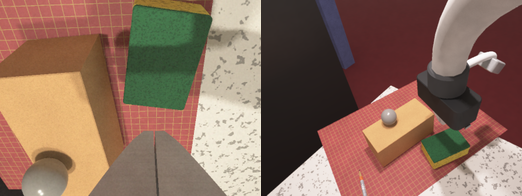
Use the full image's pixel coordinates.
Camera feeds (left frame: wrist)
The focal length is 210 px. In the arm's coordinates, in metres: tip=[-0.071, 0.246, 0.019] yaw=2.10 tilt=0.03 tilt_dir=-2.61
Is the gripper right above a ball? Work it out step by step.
Ball: at (45, 181)
Where the gripper would land: (151, 70)
Gap right in the picture ~ -0.091 m
Gap up in the picture ~ -0.069 m
Picture right, in the arm's axes = (cos(yaw), sin(yaw)) = (cos(2.10), sin(2.10)) = (-0.505, 0.863)
Picture up, in the arm's axes = (-sin(yaw), cos(yaw)) = (-0.863, -0.505)
Move = gap right * picture right + gap up * picture up = -0.091 * (-0.505, 0.863) + (-0.069) * (-0.863, -0.505) = (0.106, -0.044) m
Goal = tip + move = (-0.071, 0.246) + (0.106, -0.044) = (0.035, 0.202) m
Length of the move = sqrt(0.106**2 + (-0.044)**2) = 0.115 m
Lined up (within 0.02 m)? 0.115 >= 0.02, so no
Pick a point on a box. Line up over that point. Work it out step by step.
Box: at (60, 106)
Where the gripper would land: (151, 70)
Gap right in the picture ~ -0.075 m
Gap up in the picture ~ -0.012 m
Picture right, in the arm's axes = (cos(yaw), sin(yaw)) = (cos(2.10), sin(2.10)) = (-0.505, 0.863)
Picture up, in the arm's axes = (-sin(yaw), cos(yaw)) = (-0.863, -0.505)
Move = gap right * picture right + gap up * picture up = -0.075 * (-0.505, 0.863) + (-0.012) * (-0.863, -0.505) = (0.048, -0.059) m
Goal = tip + move = (-0.071, 0.246) + (0.048, -0.059) = (-0.023, 0.187) m
Length of the move = sqrt(0.048**2 + (-0.059)**2) = 0.076 m
Lined up before the move (within 0.02 m)? 0.076 >= 0.02, so no
